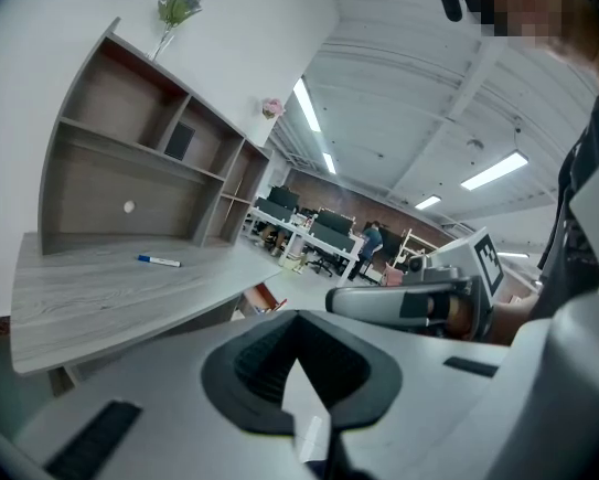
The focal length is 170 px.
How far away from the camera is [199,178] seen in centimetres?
56.5

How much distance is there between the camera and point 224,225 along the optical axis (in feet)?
2.588

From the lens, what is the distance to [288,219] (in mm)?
2249

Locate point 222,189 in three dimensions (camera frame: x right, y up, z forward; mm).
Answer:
(-300, 197, 594)

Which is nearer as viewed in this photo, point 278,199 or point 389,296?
point 389,296

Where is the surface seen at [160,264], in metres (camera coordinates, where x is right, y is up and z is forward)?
(-0.402, -0.073, 0.396)

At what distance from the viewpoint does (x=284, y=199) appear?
2.282m

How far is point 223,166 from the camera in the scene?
1.901 feet

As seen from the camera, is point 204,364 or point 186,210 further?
point 186,210

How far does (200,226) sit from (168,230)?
0.127 meters

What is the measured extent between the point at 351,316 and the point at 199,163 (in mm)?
683

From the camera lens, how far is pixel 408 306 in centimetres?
9.9

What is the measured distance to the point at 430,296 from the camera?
10.0 cm

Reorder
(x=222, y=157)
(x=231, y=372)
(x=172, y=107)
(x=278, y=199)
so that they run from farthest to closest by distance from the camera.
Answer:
(x=278, y=199), (x=222, y=157), (x=172, y=107), (x=231, y=372)

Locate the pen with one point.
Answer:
[160,260]

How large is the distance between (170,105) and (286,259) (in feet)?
7.077

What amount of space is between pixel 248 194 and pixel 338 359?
2.576 feet

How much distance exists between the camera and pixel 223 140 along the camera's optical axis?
0.571 metres
